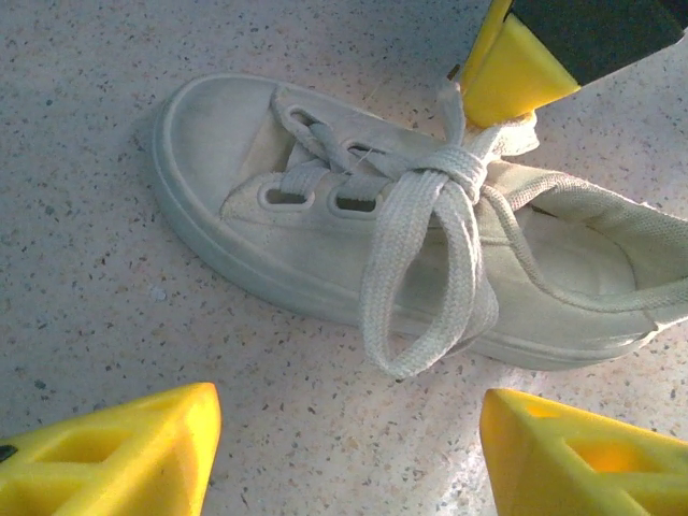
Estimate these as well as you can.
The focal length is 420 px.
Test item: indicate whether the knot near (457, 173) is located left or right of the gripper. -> right
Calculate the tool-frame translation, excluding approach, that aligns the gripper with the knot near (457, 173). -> 3.4 centimetres to the right, 3.6 centimetres up
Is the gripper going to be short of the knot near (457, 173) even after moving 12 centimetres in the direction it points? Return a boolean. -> false
